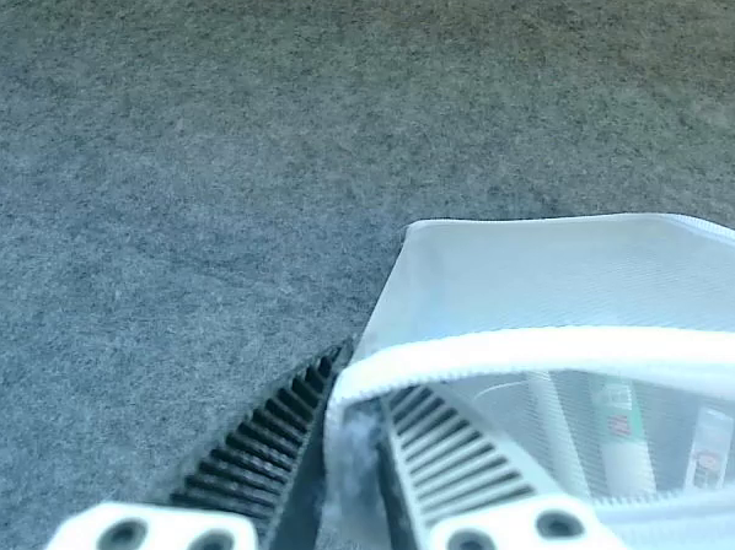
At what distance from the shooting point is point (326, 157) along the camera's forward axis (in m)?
0.311

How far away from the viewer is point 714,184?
307 millimetres

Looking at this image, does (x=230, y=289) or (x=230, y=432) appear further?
(x=230, y=289)

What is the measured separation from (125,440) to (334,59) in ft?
0.784

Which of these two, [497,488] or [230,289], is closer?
[497,488]

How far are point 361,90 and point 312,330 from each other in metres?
0.149

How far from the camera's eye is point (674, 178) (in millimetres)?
308

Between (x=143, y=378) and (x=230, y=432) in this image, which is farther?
(x=143, y=378)

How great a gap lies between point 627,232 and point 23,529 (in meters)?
0.315

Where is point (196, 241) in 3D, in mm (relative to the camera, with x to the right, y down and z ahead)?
(-90, -18, 292)

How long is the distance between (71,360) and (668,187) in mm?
322

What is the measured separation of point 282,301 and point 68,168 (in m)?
0.144

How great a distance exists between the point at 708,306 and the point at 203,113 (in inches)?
11.15

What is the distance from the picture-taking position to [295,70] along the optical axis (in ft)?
1.093

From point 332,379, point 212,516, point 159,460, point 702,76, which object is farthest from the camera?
point 702,76

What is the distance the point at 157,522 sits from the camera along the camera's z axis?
74 millimetres

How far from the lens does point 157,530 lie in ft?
0.238

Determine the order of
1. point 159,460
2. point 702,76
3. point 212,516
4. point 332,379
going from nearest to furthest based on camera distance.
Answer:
point 212,516
point 332,379
point 159,460
point 702,76

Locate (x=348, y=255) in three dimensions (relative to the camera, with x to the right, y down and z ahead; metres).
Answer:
(-0.010, -0.010, 0.290)

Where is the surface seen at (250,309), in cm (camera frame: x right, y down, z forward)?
(-5.9, 1.8, 27.9)

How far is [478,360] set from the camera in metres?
0.099

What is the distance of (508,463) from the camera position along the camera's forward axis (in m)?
0.087

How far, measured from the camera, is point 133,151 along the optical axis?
12.28 inches
